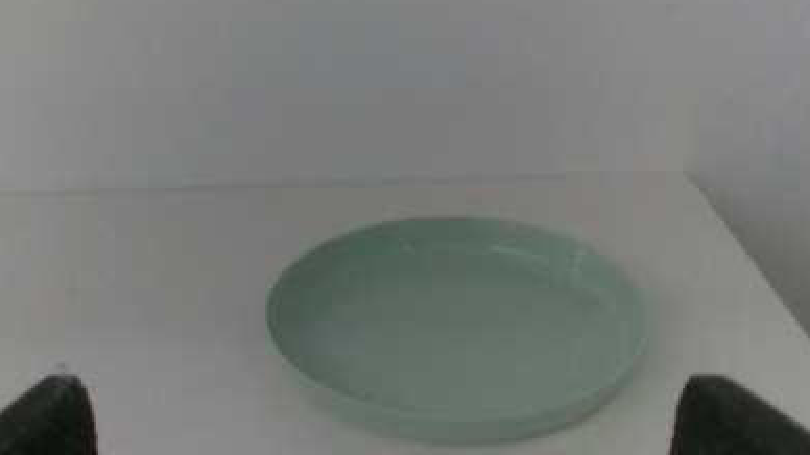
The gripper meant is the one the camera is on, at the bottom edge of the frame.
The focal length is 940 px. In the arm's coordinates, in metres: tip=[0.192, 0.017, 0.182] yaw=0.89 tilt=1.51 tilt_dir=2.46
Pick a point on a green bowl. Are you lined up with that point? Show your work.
Green bowl: at (458, 322)
Spot straight below the gripper: below the picture
Error right in the picture ≈ 0.056 m
Error up in the picture ≈ 0.328 m
Picture right, in the arm's axes = (cos(yaw), sin(yaw)) = (cos(0.89), sin(0.89)) = (0.629, 0.777)
Picture up, in the arm's axes = (-sin(yaw), cos(yaw)) = (-0.777, 0.629)
Move = error right × picture right + error up × picture up = 0.056 × (0.629, 0.777) + 0.328 × (-0.777, 0.629) = (-0.220, 0.250) m
Target = tip + move = (0.192, 0.017) + (-0.220, 0.250) = (-0.028, 0.267) m
Distance to move = √((-0.220)² + 0.250²) = 0.333 m
Lined up (within 0.02 m)? 0.333 ≥ 0.02, so no
